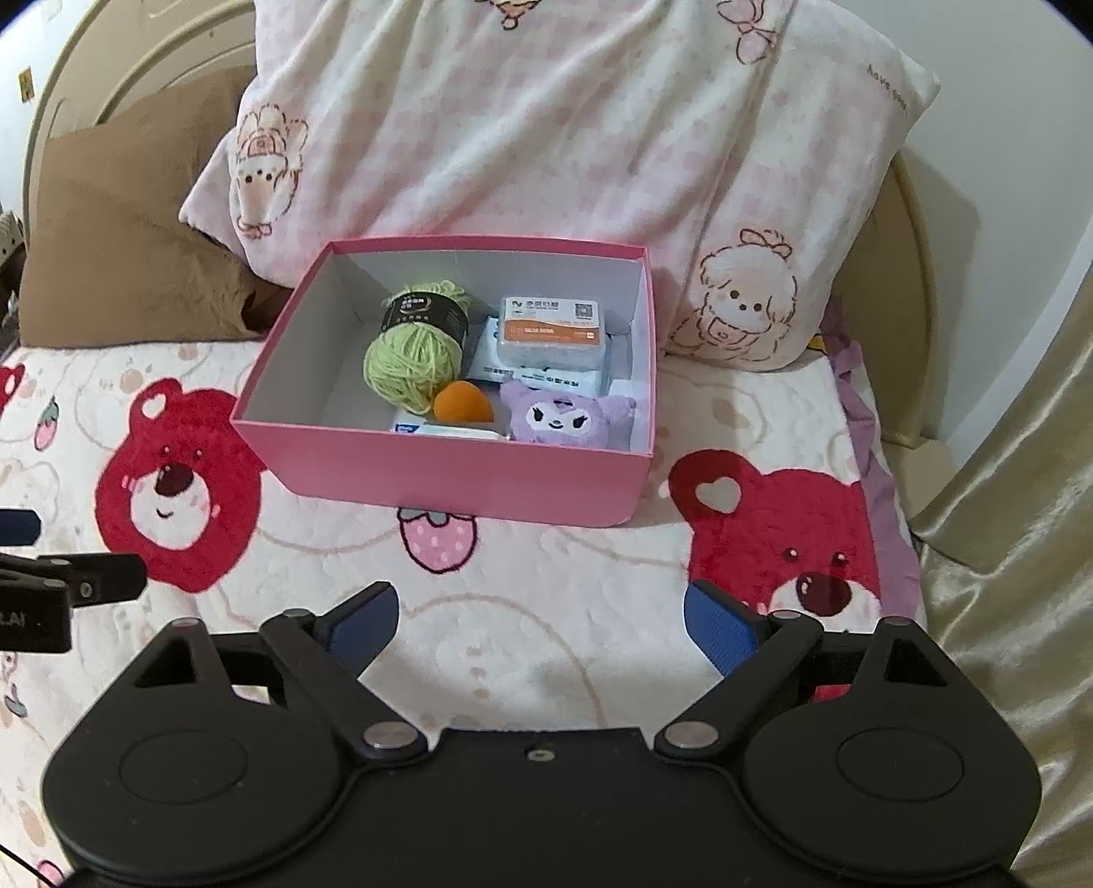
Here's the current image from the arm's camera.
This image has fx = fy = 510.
If you swept your gaze across the photo from one side edge to the other, which edge, right or left, should you start from to reach the brown pillow at <130, 252> as late as possible?
=> right
Taking min over x of the image's centre point and the brown pillow at <130, 252>, which would be picked, the centre or the object?
=> the object
